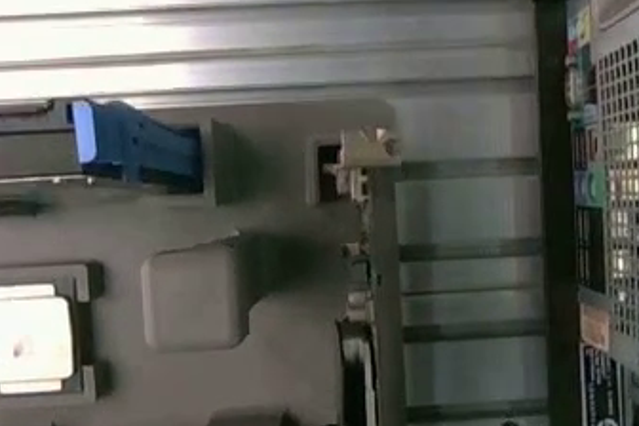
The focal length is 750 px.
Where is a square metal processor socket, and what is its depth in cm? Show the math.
Position in the image: (25, 335)
Edges: (23, 299), (29, 392)
Apparent size = √((29 - 23)² + (392 - 299)²) = 93 px
Actual size ≈ 4.3 cm
Distance = focal length × actual size / apparent size = 750 × 4.3 / 93 = 34.7 cm
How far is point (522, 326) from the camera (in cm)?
36.9
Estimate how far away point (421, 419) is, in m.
0.37
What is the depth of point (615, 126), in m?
0.29
